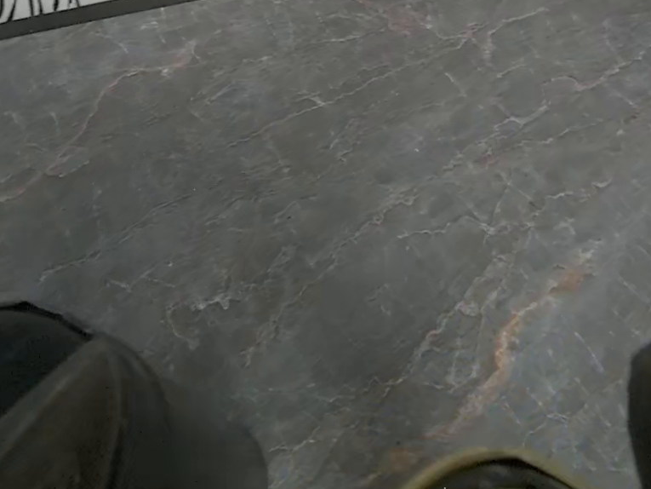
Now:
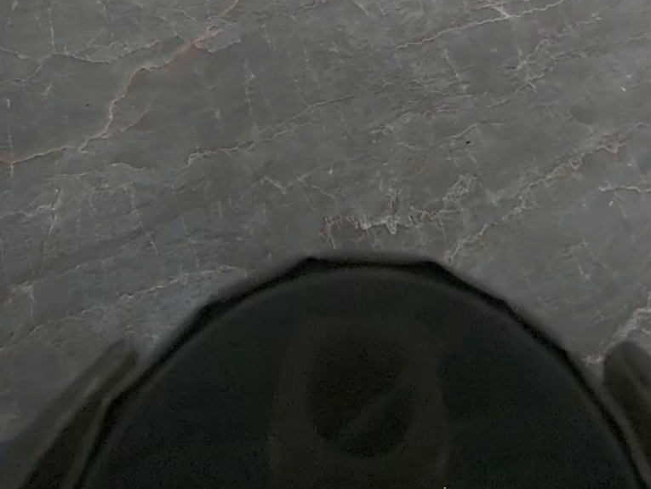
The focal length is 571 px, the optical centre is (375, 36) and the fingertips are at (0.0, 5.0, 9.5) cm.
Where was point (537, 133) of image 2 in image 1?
[347, 199]
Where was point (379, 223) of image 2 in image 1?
[214, 302]
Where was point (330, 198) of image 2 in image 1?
[170, 287]
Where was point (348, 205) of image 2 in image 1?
[186, 291]
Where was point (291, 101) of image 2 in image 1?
[134, 209]
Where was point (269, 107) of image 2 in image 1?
[114, 217]
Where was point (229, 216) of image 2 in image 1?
[78, 322]
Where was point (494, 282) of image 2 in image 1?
[311, 333]
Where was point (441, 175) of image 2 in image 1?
[266, 250]
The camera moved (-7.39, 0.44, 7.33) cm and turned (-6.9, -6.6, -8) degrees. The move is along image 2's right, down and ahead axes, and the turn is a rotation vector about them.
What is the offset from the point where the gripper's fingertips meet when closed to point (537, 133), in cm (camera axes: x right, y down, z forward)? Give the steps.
Match in image 1: (347, 199)
Lens distortion: small
Without the rotation = (347, 199) rotated by (6.9, 6.6, 8) degrees = (395, 126)
Disparity in x = 395 − 537 = -142 px
Pixels from centre = 395 − 375 = 20 px
Depth = (focal length × move right − pixels from centre × move ahead) ÷ disparity = (571 × (-7.39) − 20 × 7.33) ÷ (-142) = (-4219.69 − 146.6) ÷ (-142) = -4366.29 ÷ (-142) = 30.7 cm
Right of the camera ≈ 8.7 cm
Down from the camera ≈ 4.9 cm
From the fingertips = (right, down, depth) − fingertips = (8.7, 4.9, 30.7) − (0.0, 5.0, 9.5) = (8.7, -0.1, 21.2) cm
Is that point where the fingertips would close? no
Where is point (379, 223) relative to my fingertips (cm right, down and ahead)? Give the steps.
Match in image 1: (214, 302)
Lens distortion: small
Without the rotation = (214, 302) rotated by (6.9, 6.6, 8) degrees = (260, 198)
Disparity in x = 260 − 379 = -119 px
Pixels from centre = 260 − 375 = -115 px
Depth = (focal length × move right − pixels from centre × move ahead) ÷ disparity = (571 × (-7.39) − (-115) × 7.33) ÷ (-119) = (-4219.69 − (-842.95)) ÷ (-119) = -3376.74 ÷ (-119) = 28.4 cm
Right of the camera ≈ 0.2 cm
Down from the camera ≈ 8.7 cm
From the fingertips = (right, down, depth) − fingertips = (0.2, 8.7, 28.4) − (0.0, 5.0, 9.5) = (0.2, 3.7, 18.9) cm
Is that point where the fingertips would close? no
